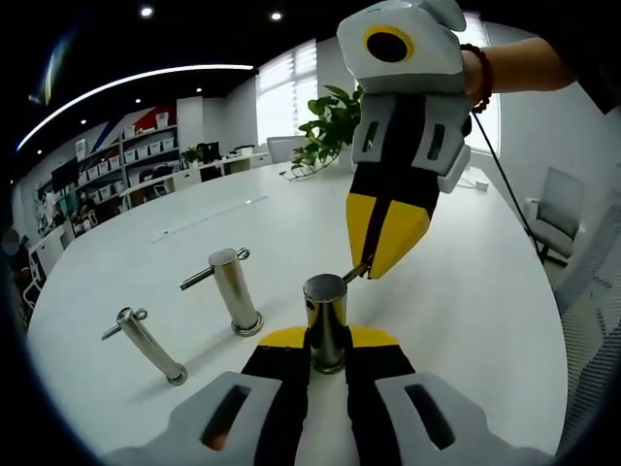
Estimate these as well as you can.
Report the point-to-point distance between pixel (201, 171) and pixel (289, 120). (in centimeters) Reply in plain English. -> Somewhere around 181 centimetres.
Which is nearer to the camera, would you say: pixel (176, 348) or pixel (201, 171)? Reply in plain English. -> Pixel (176, 348) is closest.
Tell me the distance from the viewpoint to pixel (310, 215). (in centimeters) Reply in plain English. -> 35 centimetres.
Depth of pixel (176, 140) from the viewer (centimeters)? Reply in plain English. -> 358 centimetres, roughly.
